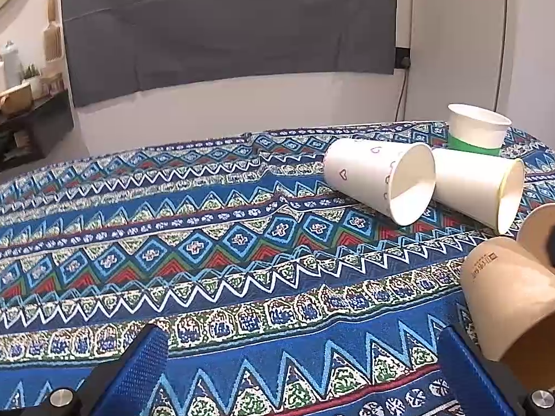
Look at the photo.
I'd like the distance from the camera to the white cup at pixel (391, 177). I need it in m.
~0.253 metres

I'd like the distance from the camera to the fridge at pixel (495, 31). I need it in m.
~0.752 metres

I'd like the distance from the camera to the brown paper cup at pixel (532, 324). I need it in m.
~0.118 metres

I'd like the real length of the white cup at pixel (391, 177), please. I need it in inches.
~4.2 inches

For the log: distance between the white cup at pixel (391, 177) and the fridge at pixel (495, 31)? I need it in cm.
~90.5 centimetres

